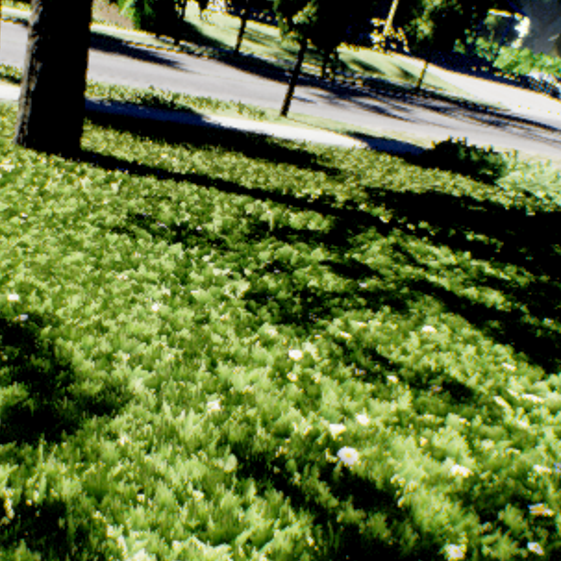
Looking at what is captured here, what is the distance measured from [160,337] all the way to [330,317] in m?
1.20

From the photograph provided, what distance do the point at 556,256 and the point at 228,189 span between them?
3404 mm

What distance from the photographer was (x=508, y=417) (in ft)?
10.0

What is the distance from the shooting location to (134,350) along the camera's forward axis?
2.78 m

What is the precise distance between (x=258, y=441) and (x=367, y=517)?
0.46m

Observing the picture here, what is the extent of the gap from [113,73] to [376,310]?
13820mm

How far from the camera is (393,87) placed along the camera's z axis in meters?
28.5

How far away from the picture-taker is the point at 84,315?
2943 millimetres

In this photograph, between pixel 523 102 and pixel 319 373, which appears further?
pixel 523 102

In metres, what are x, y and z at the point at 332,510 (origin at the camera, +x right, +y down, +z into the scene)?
(0.16, 0.78, 2.12)

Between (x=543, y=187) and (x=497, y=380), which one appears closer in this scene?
(x=497, y=380)

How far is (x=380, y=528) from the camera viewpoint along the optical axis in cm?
216

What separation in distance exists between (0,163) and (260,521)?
5196mm

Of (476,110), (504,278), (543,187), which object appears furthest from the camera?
(476,110)

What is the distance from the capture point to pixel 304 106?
706 inches

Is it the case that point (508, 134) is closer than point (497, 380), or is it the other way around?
point (497, 380)

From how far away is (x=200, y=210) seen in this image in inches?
217

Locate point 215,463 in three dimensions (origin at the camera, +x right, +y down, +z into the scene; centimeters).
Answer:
(-26, 69, 228)

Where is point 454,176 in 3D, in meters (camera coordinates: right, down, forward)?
(3.36, -2.11, 12.62)

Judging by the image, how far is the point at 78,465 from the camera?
1.99m

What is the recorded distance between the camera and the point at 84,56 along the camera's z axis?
21.7 ft

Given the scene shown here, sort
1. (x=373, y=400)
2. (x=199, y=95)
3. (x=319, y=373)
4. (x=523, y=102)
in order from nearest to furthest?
(x=373, y=400), (x=319, y=373), (x=199, y=95), (x=523, y=102)

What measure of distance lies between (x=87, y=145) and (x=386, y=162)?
7026 millimetres
